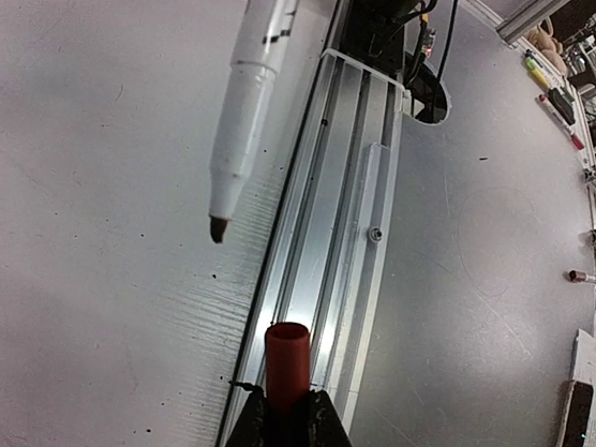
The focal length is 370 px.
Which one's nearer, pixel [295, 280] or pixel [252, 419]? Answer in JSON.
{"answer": "pixel [252, 419]"}
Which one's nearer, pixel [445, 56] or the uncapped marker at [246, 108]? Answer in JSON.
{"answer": "uncapped marker at [246, 108]"}
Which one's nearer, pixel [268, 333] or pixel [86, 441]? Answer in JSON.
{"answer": "pixel [268, 333]"}
